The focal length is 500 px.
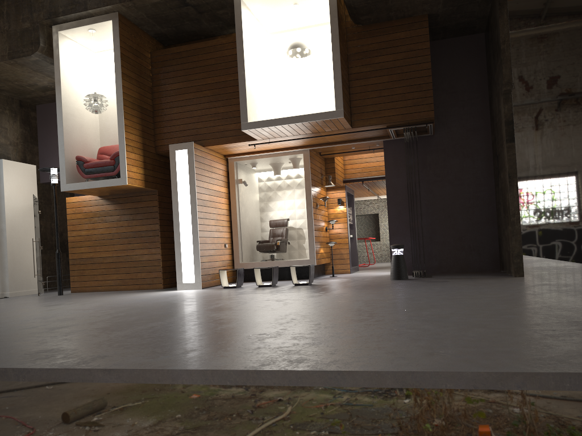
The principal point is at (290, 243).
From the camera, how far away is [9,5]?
10643 millimetres

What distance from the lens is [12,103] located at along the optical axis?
13.0 m

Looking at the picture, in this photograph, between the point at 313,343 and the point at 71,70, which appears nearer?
the point at 313,343

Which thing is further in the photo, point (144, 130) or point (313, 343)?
point (144, 130)

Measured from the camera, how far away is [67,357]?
3698mm

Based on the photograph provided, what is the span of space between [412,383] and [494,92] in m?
8.57

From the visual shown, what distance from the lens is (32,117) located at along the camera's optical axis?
13.6 metres

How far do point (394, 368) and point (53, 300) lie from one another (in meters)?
8.84

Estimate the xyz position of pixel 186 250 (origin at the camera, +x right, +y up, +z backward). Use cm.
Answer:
(-220, -16, -1054)

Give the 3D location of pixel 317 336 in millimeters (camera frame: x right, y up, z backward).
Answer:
(206, -733, -3931)

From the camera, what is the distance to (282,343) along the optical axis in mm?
3750

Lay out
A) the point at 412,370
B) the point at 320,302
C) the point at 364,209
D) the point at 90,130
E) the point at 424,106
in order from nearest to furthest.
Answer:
the point at 412,370, the point at 320,302, the point at 424,106, the point at 90,130, the point at 364,209

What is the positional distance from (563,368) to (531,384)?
0.20m

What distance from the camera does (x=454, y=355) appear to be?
119 inches

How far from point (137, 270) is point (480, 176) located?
782cm

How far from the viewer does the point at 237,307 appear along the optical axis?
6.47 meters

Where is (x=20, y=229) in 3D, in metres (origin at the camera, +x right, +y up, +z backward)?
(-6.46, 0.34, -12.01)

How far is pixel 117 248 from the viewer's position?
37.9 ft

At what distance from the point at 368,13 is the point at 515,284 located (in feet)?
18.7

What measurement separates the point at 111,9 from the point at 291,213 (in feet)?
20.6

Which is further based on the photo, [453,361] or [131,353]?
[131,353]

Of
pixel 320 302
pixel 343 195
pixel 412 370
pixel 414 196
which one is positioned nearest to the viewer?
pixel 412 370

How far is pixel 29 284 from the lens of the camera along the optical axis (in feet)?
40.0
